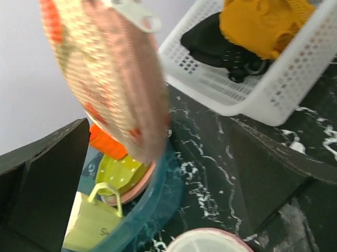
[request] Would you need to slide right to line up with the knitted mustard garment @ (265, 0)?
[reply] yes
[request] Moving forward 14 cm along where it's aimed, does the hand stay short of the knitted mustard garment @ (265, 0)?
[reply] yes
